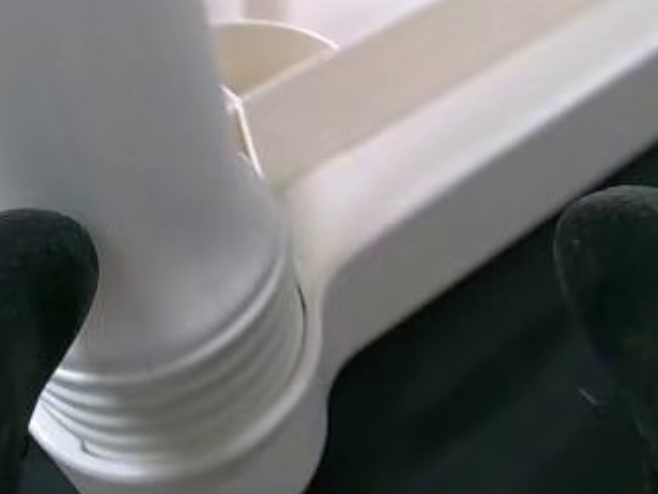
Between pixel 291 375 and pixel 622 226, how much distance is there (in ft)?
0.199

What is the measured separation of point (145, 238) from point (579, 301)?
0.055 metres

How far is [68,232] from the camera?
0.295ft

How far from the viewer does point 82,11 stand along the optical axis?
0.083 m

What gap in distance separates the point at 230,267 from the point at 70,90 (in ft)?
0.122

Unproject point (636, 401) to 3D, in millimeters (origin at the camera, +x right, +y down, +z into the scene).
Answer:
(33, 16, 93)

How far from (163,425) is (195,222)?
0.032 m

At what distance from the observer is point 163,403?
0.116 metres

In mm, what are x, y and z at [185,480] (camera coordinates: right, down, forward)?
(-22, 35, 128)

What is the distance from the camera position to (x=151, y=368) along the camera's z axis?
112mm

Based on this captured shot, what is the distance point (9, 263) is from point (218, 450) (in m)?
0.061

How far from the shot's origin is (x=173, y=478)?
0.126 m

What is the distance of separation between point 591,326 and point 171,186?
0.178 feet

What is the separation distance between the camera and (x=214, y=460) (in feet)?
0.421

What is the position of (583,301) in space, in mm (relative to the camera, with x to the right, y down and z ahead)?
(31, 6, 103)

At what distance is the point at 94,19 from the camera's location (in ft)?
0.275

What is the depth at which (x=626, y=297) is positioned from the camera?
0.092 metres

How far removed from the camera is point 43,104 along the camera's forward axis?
8.9 cm
